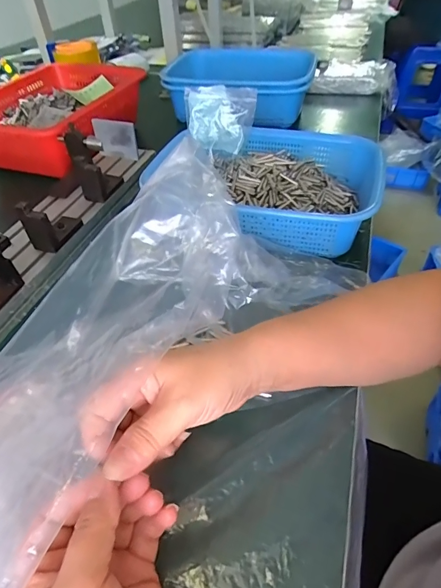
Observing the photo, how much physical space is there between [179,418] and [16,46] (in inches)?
61.18

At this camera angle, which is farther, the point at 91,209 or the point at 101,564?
the point at 91,209

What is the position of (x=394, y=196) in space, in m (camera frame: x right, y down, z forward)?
(0.902, -0.503, 1.962)

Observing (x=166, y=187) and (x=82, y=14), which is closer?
(x=166, y=187)

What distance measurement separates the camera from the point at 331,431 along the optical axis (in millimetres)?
307

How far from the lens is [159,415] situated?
0.767 ft

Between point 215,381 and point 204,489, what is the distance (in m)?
0.10

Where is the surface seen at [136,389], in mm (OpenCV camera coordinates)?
(-54, 61, 244)

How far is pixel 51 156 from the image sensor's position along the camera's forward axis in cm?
57.0

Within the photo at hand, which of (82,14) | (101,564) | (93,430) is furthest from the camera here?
(82,14)

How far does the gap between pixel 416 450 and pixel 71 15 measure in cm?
175.6

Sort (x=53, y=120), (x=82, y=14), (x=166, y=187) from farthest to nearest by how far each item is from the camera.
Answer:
(x=82, y=14), (x=53, y=120), (x=166, y=187)

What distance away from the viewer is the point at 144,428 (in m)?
0.23

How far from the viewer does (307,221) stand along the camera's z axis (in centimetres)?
40.0

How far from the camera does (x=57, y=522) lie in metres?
0.22

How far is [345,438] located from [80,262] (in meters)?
0.25

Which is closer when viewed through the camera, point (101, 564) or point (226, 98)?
point (101, 564)

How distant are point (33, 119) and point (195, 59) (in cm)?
40.9

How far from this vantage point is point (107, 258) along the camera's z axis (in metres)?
0.33

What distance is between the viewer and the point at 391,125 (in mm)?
2002

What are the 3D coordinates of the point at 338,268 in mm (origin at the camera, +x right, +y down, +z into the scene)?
(135, -29, 433)

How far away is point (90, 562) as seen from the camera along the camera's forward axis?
0.605 feet

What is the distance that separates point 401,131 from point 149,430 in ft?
7.15
